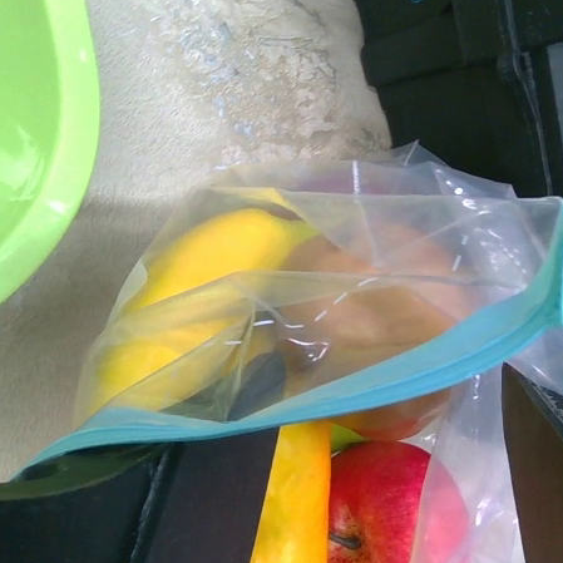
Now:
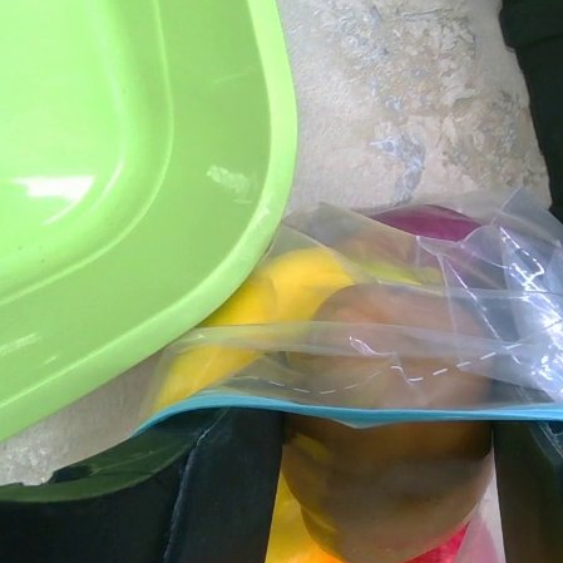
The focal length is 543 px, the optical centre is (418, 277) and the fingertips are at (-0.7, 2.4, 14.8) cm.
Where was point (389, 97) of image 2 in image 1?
[239, 120]
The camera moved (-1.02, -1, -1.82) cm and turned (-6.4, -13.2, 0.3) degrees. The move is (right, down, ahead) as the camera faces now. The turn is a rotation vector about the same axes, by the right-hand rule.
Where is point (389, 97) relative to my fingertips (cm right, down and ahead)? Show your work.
In image 1: (239, 120)
Lens distortion: small
Without the rotation = (239, 120) rotated by (6.4, 13.2, -0.3) degrees = (365, 62)
Parallax in y = 62 - 97 = -35 px
Pixels from centre = 62 - 277 = -215 px
Depth = (focal length * move down - pixels from centre * move ahead) / parallax = (543 * (-1) - (-215) * (-1.82)) / (-35) = (-543 - 391.3) / (-35) = -934.3 / (-35) = 26.7 cm
Right of the camera = (x - centre x) * depth / focal length = (389 - 418) * 26.7 / 543 = -1.4 cm
Down from the camera = (y - centre y) * depth / focal length = (97 - 277) * 26.7 / 543 = -8.9 cm
Offset = (right, down, depth) - fingertips = (-1.4, -8.9, 26.7) - (-0.7, 2.4, 14.8) = (-0.7, -11.3, 11.9) cm
Between the fingers? no
